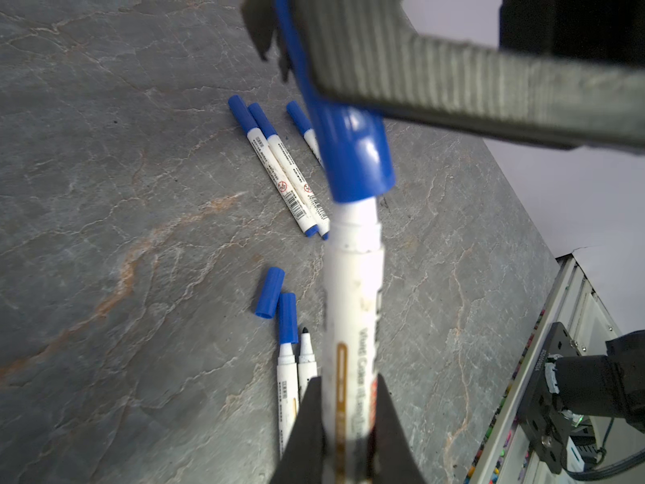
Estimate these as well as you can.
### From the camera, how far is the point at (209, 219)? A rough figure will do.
21 centimetres

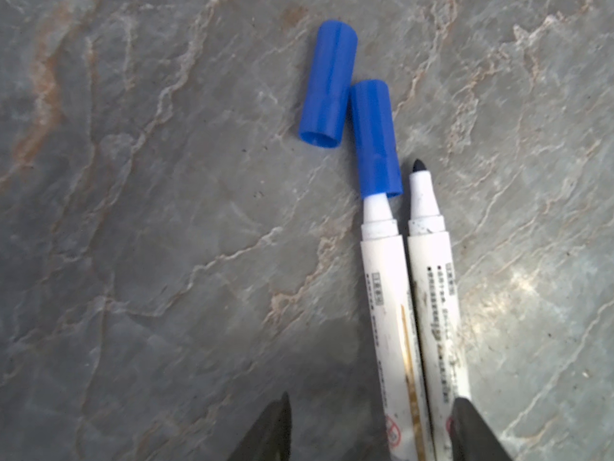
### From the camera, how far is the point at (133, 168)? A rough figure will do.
12 centimetres

